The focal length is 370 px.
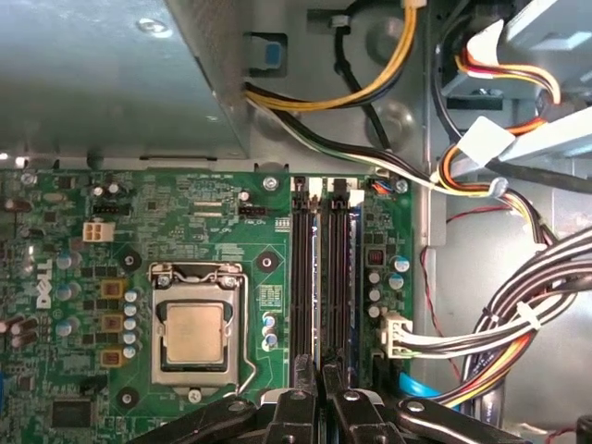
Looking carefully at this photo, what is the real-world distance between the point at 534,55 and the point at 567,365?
0.611 ft

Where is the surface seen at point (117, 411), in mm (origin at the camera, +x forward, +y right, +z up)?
(198, -97, -101)

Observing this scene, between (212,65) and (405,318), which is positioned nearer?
(212,65)

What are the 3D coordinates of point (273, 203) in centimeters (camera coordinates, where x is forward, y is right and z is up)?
(20.3, -1.2, 1.3)

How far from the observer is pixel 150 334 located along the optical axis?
0.647 feet

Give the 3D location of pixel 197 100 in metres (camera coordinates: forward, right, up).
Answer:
(0.117, -0.031, 0.041)

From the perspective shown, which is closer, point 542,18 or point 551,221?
point 542,18

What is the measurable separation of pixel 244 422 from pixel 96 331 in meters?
0.145

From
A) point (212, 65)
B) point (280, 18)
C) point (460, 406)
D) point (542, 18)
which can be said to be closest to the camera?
point (212, 65)

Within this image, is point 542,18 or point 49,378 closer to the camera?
point 542,18

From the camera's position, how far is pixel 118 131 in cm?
15.7

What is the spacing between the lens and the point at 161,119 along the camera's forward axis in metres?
0.139

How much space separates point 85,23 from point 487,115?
0.210m

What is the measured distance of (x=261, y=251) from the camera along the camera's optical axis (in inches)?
7.97

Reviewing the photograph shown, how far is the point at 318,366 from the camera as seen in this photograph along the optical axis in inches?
5.65

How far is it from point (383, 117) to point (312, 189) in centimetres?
6.9

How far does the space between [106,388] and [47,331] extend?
4.5cm

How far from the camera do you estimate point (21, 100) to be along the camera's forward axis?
11.9 cm

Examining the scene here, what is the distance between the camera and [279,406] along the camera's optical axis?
0.312 feet

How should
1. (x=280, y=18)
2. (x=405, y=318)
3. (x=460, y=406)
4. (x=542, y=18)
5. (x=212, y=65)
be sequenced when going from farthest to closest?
(x=280, y=18)
(x=405, y=318)
(x=460, y=406)
(x=542, y=18)
(x=212, y=65)

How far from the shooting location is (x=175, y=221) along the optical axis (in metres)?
0.202

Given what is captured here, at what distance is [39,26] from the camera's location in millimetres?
75

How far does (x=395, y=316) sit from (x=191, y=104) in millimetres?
141
